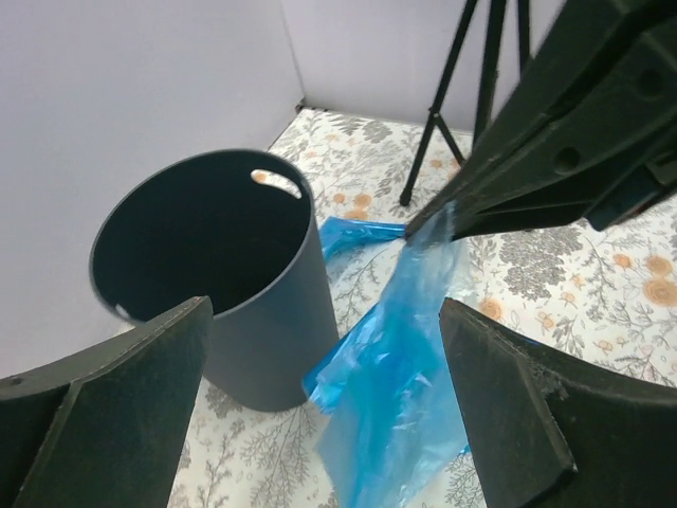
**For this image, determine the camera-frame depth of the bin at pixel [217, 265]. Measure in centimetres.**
49.0 cm

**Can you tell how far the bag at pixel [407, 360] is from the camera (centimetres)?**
19.5 cm

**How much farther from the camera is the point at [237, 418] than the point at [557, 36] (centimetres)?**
35.6 cm

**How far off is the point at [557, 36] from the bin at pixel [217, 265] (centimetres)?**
42.1 cm

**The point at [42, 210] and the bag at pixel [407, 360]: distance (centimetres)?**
47.8 cm

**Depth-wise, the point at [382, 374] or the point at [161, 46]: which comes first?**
The point at [382, 374]

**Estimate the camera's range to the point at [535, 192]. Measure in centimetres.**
17.3 cm

